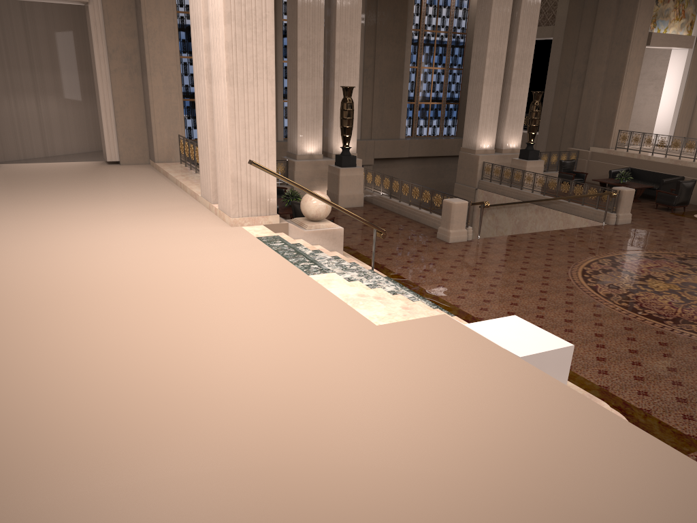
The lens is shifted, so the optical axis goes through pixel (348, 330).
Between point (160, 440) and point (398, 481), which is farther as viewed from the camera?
point (160, 440)

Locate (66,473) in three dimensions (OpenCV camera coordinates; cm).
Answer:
(-158, 80, 336)

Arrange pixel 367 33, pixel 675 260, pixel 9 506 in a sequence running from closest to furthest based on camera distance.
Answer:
pixel 9 506
pixel 675 260
pixel 367 33

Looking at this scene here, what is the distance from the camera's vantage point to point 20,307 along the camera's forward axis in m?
5.60

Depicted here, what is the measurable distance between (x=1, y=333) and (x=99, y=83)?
9850 mm

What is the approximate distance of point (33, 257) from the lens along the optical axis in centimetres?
706

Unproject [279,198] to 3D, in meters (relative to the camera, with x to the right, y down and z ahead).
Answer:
(-1.55, -2.96, 13.49)

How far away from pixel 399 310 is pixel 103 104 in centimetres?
1022

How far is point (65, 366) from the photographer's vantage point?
455 cm

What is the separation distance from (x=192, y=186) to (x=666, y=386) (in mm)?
8255

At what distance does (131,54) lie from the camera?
12975 mm

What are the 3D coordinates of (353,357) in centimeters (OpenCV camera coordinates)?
(4, 22, 485)

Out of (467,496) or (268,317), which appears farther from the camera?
(268,317)

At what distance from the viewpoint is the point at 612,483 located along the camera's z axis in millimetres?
3453

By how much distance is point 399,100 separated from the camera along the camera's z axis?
929 inches

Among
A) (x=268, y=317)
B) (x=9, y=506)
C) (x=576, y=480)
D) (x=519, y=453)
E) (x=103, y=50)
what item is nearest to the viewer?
(x=9, y=506)

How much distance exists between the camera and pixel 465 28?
964 inches

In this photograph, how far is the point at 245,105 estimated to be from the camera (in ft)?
26.9

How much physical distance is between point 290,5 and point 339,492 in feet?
47.0

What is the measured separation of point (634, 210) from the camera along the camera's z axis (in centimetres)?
1590

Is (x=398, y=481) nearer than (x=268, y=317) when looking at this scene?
Yes

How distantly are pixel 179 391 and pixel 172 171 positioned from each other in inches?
361

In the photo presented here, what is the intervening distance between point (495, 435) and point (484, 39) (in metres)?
16.1
